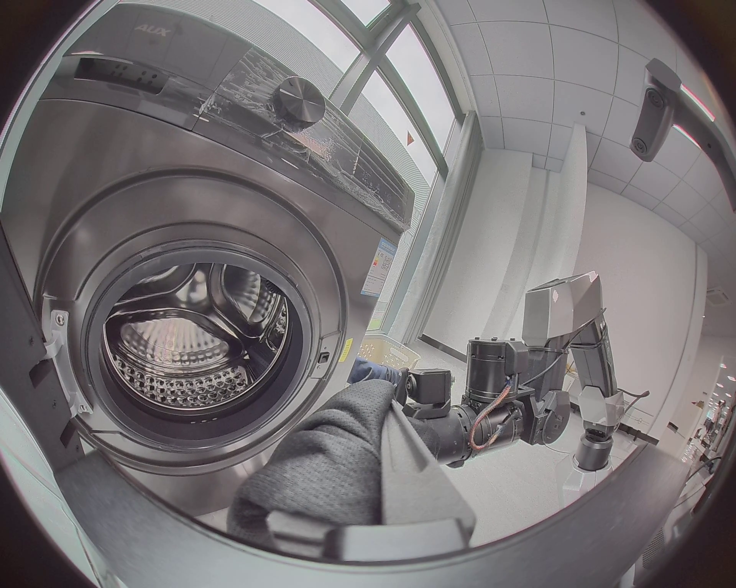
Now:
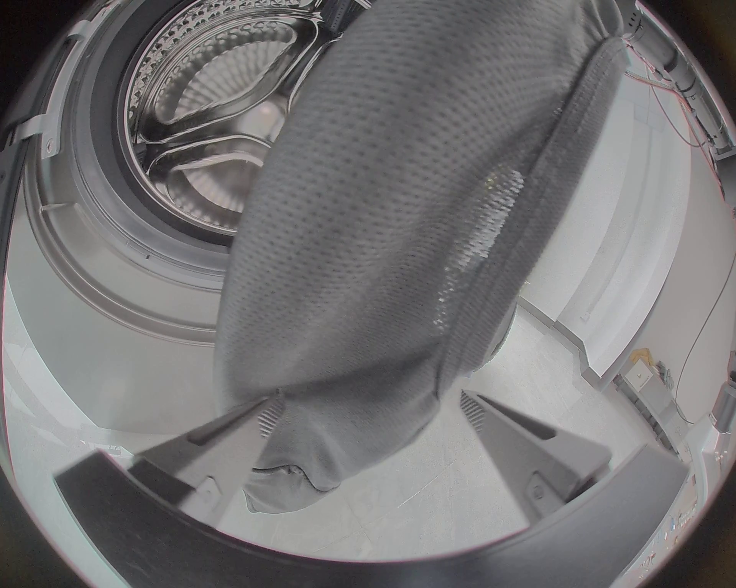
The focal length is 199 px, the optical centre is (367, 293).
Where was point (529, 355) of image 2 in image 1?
hidden
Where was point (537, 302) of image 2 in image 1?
[453, 344]
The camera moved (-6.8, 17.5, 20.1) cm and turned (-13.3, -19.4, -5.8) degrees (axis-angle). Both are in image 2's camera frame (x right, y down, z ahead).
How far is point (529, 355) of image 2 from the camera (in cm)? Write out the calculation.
In image 1: hidden, so can't triangulate
Depth ≈ 92.7 cm
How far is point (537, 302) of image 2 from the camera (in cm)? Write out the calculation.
In image 1: (453, 344)
Lens distortion: too large to triangulate
Depth ≈ 168.1 cm
